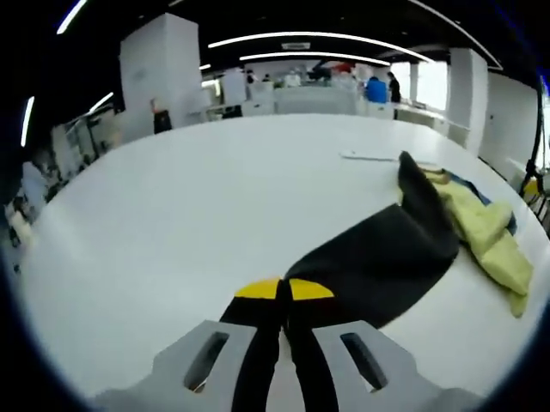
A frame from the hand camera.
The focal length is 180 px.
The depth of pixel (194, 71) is 2249mm.
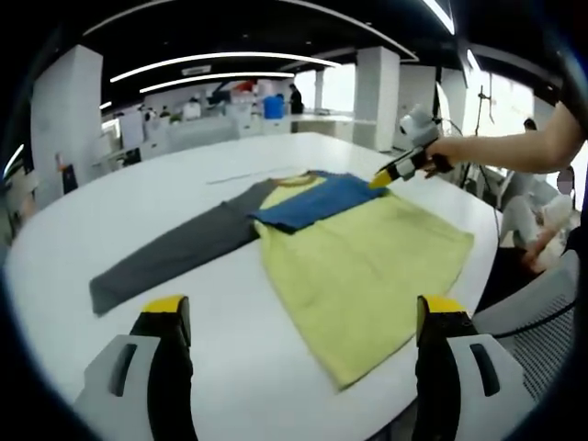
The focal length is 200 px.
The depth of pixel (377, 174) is 344mm.
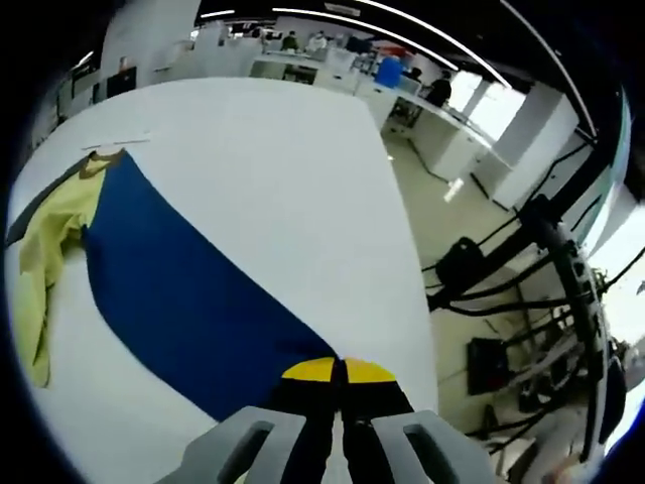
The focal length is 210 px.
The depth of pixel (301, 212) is 196mm.
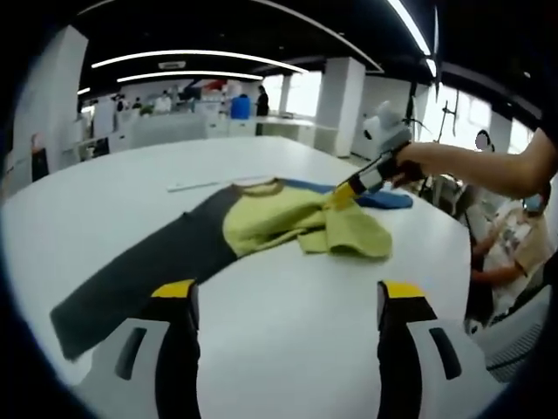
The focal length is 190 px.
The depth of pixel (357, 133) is 4314mm.
